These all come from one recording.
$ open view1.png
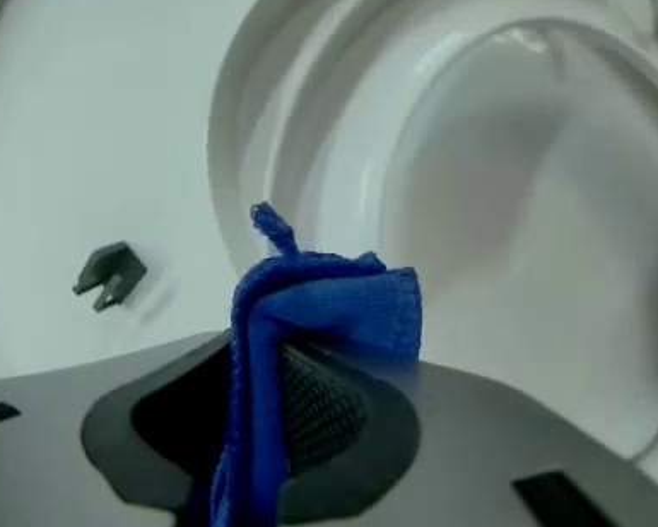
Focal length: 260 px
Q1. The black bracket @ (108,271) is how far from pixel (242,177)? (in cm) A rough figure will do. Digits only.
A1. 56

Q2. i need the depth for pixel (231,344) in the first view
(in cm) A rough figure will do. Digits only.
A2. 10

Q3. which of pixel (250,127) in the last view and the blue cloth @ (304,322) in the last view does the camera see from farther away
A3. pixel (250,127) in the last view

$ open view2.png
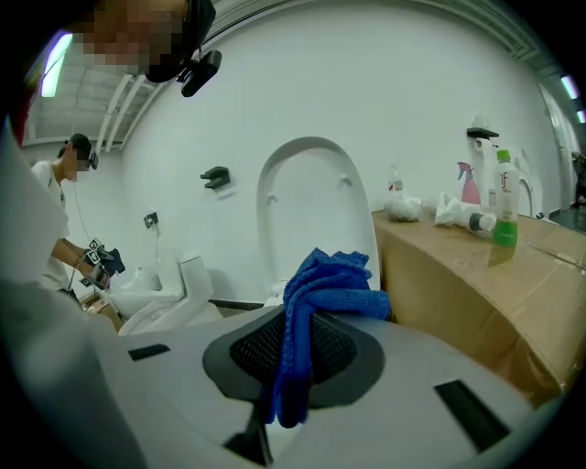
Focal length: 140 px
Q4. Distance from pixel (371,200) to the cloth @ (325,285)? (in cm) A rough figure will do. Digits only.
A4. 72

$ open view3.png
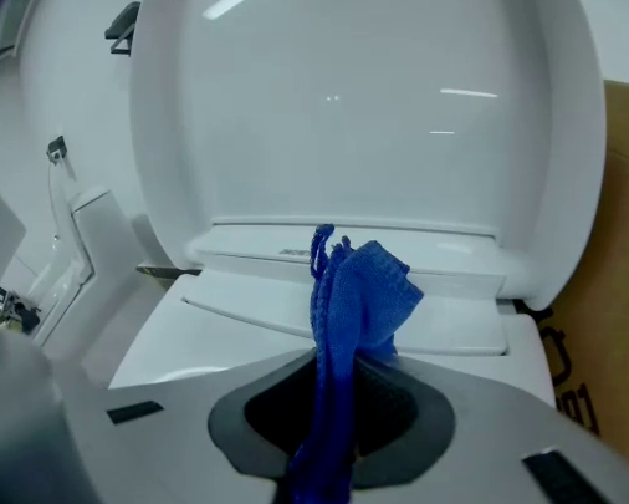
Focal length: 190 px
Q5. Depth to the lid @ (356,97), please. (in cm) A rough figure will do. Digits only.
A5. 12

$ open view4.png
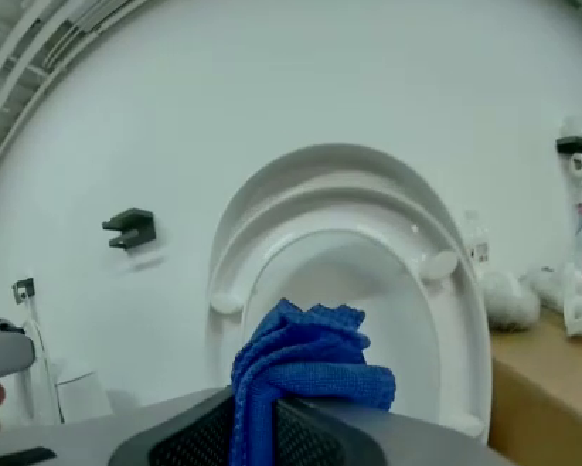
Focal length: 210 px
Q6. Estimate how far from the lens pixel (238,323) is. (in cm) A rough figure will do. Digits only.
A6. 25

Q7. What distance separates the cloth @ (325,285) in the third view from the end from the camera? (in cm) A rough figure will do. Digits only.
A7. 10

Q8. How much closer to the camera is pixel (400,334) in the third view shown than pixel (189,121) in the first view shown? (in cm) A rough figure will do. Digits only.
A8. 31

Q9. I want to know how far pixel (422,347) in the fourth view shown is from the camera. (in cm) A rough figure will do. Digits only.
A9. 25

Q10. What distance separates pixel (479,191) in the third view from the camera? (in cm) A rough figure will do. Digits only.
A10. 12

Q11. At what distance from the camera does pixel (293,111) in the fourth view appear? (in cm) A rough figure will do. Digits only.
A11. 67

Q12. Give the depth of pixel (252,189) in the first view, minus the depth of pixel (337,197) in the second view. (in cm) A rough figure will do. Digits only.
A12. -22

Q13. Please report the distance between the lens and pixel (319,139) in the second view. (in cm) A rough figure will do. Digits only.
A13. 40

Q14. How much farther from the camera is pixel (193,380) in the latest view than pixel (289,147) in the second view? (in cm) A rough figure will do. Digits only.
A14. 14

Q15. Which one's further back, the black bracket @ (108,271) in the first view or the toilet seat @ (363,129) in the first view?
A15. black bracket

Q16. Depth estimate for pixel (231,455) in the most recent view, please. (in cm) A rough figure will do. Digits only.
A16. 7

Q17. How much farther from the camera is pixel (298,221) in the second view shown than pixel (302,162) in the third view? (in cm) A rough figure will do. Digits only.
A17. 32

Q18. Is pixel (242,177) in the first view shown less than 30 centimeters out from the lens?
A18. yep

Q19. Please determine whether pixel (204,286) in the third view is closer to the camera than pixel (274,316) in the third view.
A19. nope

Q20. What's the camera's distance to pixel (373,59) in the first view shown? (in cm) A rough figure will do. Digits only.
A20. 17

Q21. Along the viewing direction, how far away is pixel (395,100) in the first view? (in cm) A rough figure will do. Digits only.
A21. 17

